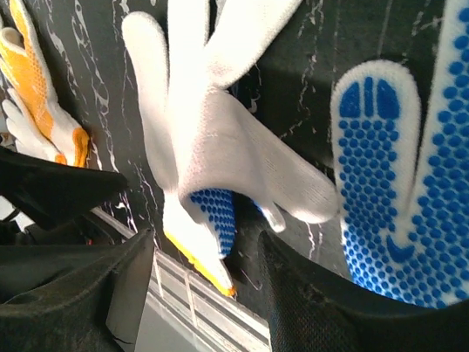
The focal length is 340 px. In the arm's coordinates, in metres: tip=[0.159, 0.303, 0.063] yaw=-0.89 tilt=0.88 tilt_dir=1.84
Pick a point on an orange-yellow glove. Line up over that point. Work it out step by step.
Orange-yellow glove: pixel (23, 67)
Spot straight below the gripper: (217, 231)
Error right in the picture ~ -0.329 m
Error up in the picture ~ 0.018 m
Picture right, in the arm's axes = (cos(yaw), sin(yaw)) = (cos(-0.89), sin(-0.89)) = (0.629, -0.777)
Picture up, in the arm's axes = (-sin(yaw), cos(yaw)) = (0.777, 0.629)
Move = error right * picture right + error up * picture up = -0.329 * (0.629, -0.777) + 0.018 * (0.777, 0.629) = (-0.193, 0.267) m
Goal = tip + move = (0.159, 0.303) + (-0.193, 0.267) = (-0.034, 0.570) m
Length of the move = sqrt((-0.193)**2 + 0.267**2) = 0.329 m
Already lined up (within 0.02 m)? 0.329 >= 0.02, so no
